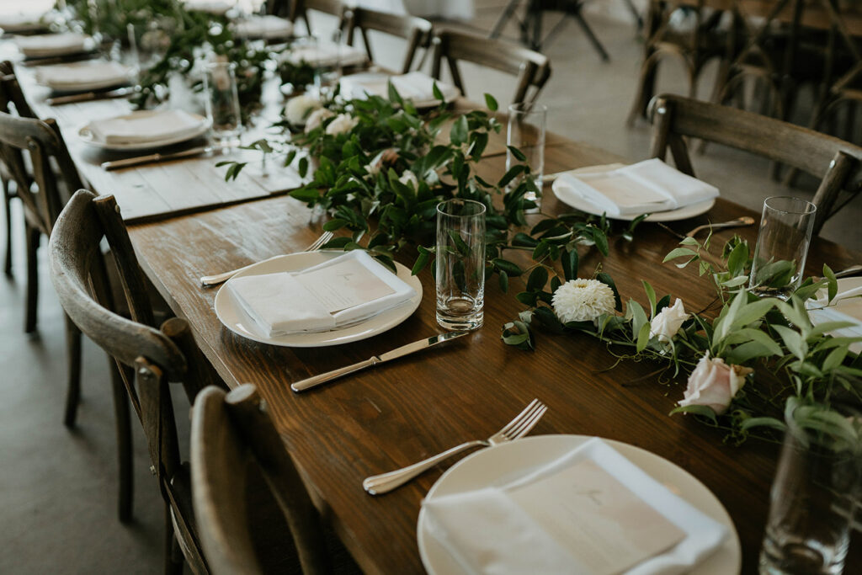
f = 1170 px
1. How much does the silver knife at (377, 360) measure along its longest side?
0.7 feet
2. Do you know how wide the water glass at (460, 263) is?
0.2 feet
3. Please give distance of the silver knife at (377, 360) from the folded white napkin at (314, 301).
0.4 feet
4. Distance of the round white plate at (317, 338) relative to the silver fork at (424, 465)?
0.9 feet
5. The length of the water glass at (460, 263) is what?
0.5 feet
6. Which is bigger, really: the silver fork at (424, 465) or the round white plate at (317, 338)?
the round white plate
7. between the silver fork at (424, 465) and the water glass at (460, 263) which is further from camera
the water glass
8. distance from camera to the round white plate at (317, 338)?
4.5 feet
